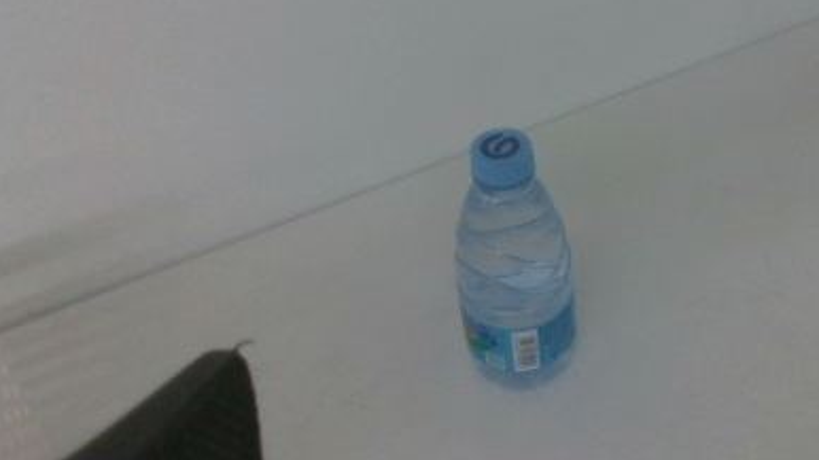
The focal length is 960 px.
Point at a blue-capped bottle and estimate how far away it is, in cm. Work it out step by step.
Location: (512, 257)
Edges: (457, 261), (569, 253)
Apparent size = √((569 − 457)² + (261 − 253)²) = 112 px
Actual size ≈ 6.0 cm
Distance from the camera = focal length × actual size ÷ apparent size = 960 × 6.0 ÷ 112 = 51.4 cm
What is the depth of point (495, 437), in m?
0.546
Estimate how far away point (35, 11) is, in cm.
53.7
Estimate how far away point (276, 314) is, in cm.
63.5
